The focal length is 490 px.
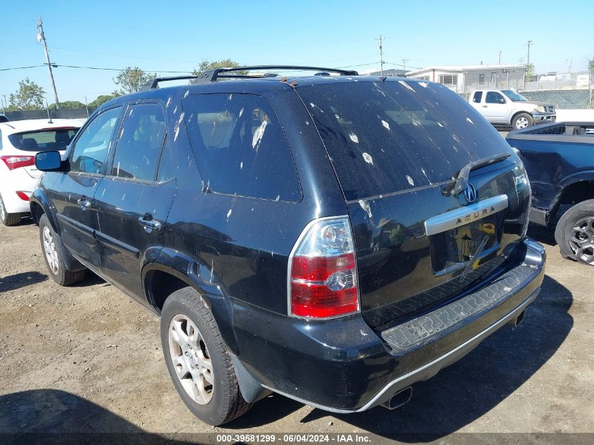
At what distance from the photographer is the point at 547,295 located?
14.0 ft

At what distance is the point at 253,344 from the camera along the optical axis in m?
2.22

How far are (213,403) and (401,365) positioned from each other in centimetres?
111

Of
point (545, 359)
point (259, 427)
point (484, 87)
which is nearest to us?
point (259, 427)

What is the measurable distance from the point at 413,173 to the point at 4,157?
266 inches

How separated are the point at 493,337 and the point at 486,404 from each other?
2.86 ft

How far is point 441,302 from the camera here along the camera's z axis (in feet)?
8.00

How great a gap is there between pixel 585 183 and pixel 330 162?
399cm

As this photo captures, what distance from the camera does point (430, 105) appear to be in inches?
112

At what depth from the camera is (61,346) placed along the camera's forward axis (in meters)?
3.87

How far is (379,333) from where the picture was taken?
7.02ft

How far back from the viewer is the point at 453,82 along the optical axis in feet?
172

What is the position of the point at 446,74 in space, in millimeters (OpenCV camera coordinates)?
(15828, -15680, 51562)

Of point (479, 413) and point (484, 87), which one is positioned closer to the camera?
point (479, 413)

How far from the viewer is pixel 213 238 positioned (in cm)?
237

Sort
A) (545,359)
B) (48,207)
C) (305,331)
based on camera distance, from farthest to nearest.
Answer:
(48,207), (545,359), (305,331)

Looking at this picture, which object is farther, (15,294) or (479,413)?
(15,294)

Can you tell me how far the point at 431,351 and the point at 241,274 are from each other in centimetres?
92

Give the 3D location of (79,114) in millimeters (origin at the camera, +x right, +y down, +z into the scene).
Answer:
(-13982, -6946, 31297)

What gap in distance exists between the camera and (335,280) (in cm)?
204

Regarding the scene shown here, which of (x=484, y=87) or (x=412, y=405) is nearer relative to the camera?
(x=412, y=405)

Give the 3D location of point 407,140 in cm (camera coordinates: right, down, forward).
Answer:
(56, -42, 248)

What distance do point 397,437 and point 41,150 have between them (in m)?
6.72
